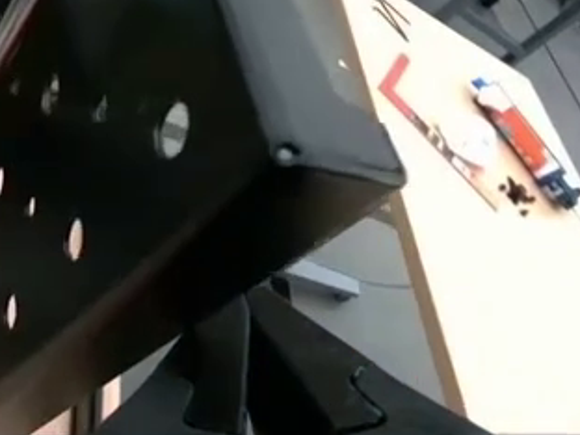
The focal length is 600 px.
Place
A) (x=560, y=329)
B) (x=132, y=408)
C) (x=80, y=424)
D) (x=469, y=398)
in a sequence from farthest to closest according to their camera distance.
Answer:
(x=560, y=329) → (x=469, y=398) → (x=80, y=424) → (x=132, y=408)

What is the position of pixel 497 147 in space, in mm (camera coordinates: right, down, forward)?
(396, -137, 1256)

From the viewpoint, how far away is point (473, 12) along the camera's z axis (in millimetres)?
3123

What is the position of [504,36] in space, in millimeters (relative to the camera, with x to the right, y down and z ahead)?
(1057, -915, 3222)

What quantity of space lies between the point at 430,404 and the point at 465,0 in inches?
126.17

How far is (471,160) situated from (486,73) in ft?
1.289

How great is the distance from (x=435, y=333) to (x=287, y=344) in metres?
0.801

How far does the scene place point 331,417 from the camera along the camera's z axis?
63 mm

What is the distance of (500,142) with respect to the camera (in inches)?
51.09

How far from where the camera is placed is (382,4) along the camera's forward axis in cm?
130.6

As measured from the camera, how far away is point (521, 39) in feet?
11.112

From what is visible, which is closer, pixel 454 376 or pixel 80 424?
pixel 80 424

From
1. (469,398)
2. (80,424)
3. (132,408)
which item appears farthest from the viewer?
(469,398)

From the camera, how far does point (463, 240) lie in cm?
100.1

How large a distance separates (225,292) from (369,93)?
1015 millimetres

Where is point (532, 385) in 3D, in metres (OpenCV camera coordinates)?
(0.332, 0.235, 0.912)

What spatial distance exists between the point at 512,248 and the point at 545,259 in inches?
4.01

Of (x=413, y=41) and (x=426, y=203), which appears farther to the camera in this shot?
(x=413, y=41)

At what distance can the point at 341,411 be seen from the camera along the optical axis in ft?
0.211

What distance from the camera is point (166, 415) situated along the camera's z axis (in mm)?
60

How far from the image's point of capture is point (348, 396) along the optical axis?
0.222 ft

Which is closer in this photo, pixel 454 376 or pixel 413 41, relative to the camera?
pixel 454 376
